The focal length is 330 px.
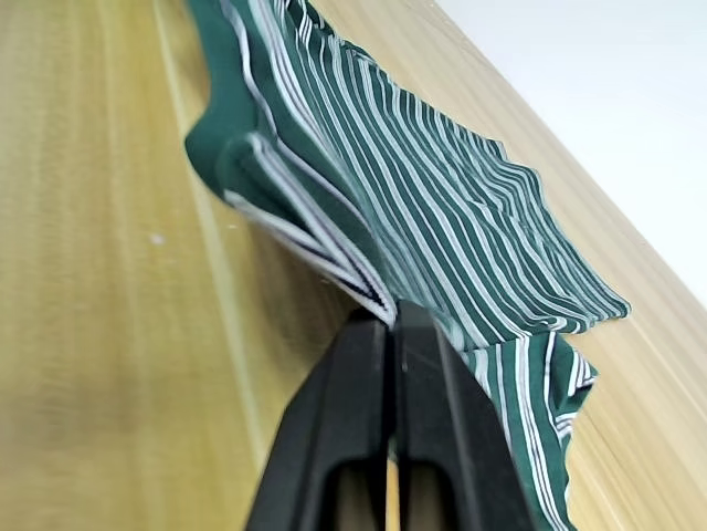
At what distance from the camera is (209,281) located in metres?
0.128

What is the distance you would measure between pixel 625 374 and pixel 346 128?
12.47 inches

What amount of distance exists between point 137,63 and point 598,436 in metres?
0.349

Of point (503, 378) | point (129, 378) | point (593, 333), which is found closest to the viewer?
point (129, 378)

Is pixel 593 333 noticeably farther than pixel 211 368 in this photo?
Yes

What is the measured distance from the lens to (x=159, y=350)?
4.24 inches

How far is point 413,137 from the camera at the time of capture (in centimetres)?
29.6

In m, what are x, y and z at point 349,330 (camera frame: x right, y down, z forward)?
(-0.001, 0.010, 0.076)

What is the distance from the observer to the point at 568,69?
628mm

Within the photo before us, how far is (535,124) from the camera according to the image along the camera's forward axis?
0.622 m

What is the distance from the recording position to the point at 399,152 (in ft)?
0.876

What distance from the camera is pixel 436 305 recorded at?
191mm

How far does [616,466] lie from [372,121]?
30.0 cm

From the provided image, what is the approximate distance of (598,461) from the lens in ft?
0.689

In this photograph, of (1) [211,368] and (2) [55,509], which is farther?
(1) [211,368]

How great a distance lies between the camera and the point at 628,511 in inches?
7.87

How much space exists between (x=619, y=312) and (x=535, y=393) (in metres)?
0.240

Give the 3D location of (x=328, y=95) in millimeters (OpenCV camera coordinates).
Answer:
(-21, -143, 255)

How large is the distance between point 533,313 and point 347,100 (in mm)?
215

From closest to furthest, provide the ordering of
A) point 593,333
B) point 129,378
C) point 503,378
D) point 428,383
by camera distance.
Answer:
point 428,383 < point 129,378 < point 503,378 < point 593,333

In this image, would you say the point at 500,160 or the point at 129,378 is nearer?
the point at 129,378

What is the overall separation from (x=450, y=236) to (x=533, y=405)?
0.118 metres

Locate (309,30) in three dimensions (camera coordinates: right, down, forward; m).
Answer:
(-0.040, -0.220, 0.291)
